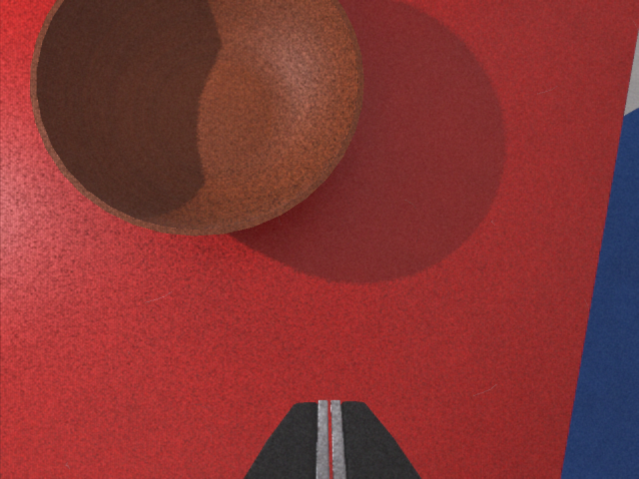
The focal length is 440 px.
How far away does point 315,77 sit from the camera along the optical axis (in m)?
0.249

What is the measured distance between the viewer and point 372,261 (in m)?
0.254

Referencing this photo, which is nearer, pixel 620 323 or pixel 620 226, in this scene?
pixel 620 323

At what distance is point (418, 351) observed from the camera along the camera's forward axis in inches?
9.75

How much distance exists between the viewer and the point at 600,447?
0.563m

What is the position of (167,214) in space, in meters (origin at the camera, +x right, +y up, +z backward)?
(-0.077, 0.013, -0.220)

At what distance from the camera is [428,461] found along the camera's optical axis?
23.9 centimetres

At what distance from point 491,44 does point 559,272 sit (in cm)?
15.1

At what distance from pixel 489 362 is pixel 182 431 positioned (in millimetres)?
175

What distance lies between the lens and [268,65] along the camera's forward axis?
0.860ft

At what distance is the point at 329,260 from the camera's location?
0.252 m

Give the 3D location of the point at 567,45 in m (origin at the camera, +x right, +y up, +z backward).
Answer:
(0.162, 0.127, -0.284)

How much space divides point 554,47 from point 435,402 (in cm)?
23.7

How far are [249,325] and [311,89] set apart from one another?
5.49 inches

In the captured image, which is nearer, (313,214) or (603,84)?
(313,214)

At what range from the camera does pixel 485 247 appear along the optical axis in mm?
260

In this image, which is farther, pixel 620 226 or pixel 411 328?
pixel 620 226
